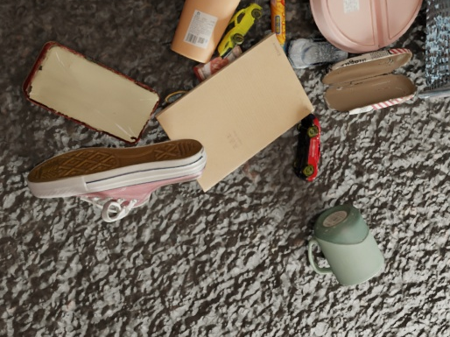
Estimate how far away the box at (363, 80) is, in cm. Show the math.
Opposite edges: (324, 100), (412, 81)
Physical size ≈ 14.3 cm
Apparent size = sqrt((412 - 324)^2 + (100 - 81)^2) = 90 px
Focal length ≈ 800 px
Distance from the camera = focal length * physical size / apparent size = 800 * 14.3 / 90 = 127.1 cm
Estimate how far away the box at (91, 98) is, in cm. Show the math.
Opposite edges: (33, 67), (147, 122)
Physical size ≈ 17.4 cm
Apparent size = sqrt((147 - 33)^2 + (122 - 67)^2) = 127 px
Distance from the camera = focal length * physical size / apparent size = 800 * 17.4 / 127 = 109.6 cm
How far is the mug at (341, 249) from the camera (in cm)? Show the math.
Opposite edges: (324, 209), (360, 283)
Physical size ≈ 13.1 cm
Apparent size = sqrt((360 - 324)^2 + (283 - 209)^2) = 82 px
Distance from the camera = focal length * physical size / apparent size = 800 * 13.1 / 82 = 127.8 cm
